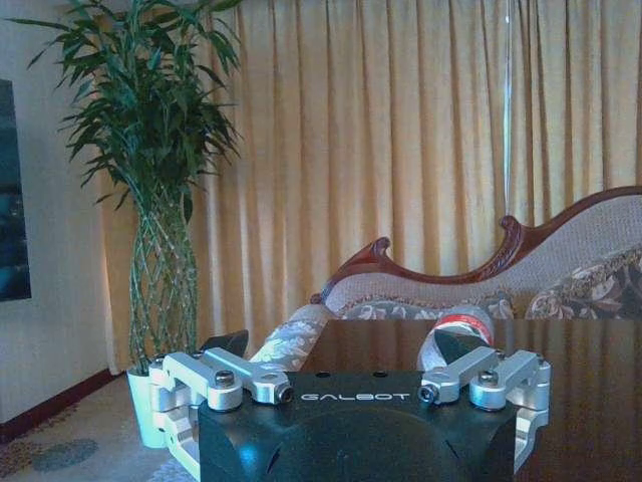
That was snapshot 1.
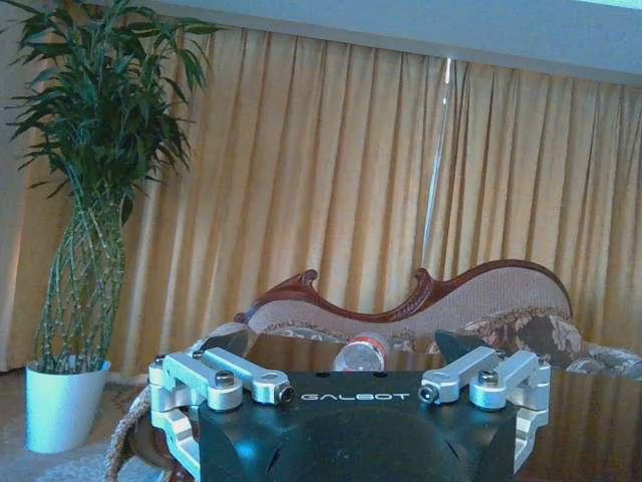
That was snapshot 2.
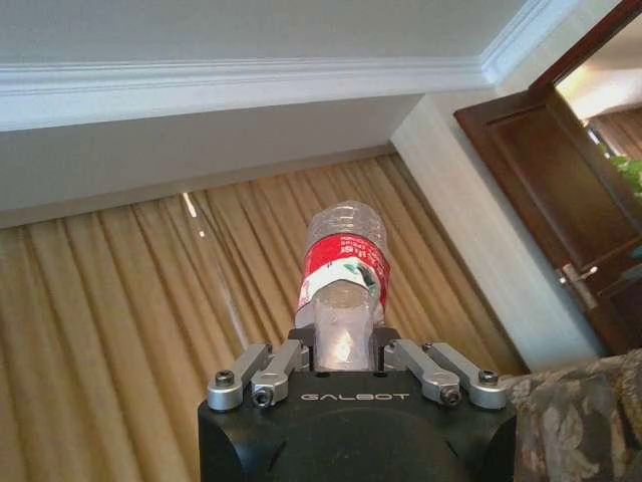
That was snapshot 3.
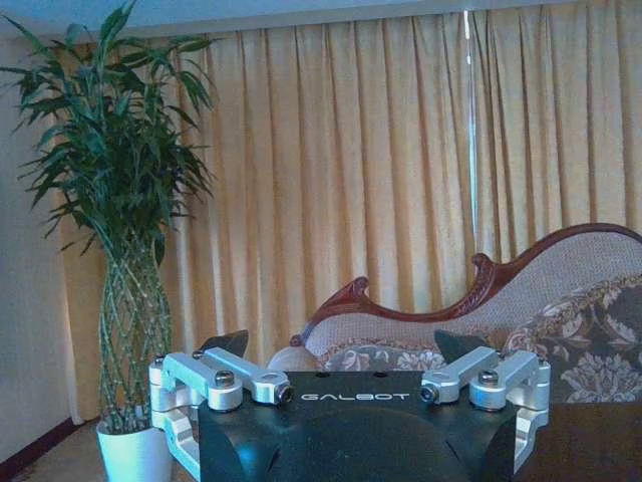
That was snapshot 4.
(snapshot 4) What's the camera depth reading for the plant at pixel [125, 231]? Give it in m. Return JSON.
{"result_m": 1.69}
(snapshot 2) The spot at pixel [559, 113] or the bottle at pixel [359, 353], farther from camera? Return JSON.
{"result": "spot at pixel [559, 113]"}
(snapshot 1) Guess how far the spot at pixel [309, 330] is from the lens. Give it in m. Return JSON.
{"result_m": 1.40}
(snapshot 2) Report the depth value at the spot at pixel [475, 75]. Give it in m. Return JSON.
{"result_m": 2.60}
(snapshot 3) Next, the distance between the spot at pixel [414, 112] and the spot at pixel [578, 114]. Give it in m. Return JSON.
{"result_m": 1.05}
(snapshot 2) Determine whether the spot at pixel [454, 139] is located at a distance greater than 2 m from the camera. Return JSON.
{"result": true}
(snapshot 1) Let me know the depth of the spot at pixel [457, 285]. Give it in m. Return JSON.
{"result_m": 1.76}
